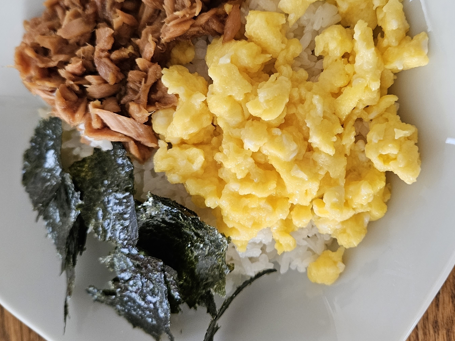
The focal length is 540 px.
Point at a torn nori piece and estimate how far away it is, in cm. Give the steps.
Location: (54, 197)
Edges: (40, 121), (64, 323)
Size in pixels = √((64 − 40)² + (323 − 121)²) = 203 px
Real size ≈ 8.3 cm
Depth = focal length × real size ÷ size in pixels = 540 × 8.3 ÷ 203 = 22.1 cm
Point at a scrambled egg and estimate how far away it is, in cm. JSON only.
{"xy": [292, 115], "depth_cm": 20.1}
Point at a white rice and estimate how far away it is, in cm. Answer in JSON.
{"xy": [304, 60], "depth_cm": 21.1}
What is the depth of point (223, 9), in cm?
20.6
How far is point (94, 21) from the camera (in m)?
0.210
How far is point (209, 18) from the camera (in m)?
0.200
